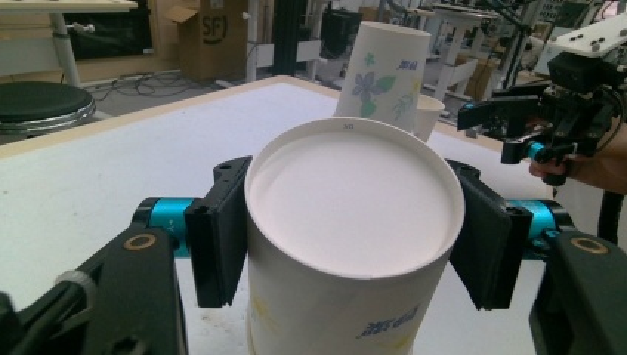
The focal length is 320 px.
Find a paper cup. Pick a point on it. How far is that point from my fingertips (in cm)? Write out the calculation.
Where the fingertips would meet: pixel (340, 198), depth ≈ 11.4 cm
Paper cup: pixel (382, 85), depth ≈ 23.4 cm
Ahead = object depth - fingertip depth = 23.4 - 11.4 = 12.0 cm
Right of the fingertips ≈ 4.0 cm
Down from the fingertips ≈ -7.5 cm
Total distance = sqrt(ahead^2 + right^2 + down^2) = sqrt(12.0^2 + 4.0^2 + (-7.5)^2) = 14.7 cm
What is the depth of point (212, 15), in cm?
230.3
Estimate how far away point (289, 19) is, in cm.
142.6
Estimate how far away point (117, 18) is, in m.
2.25
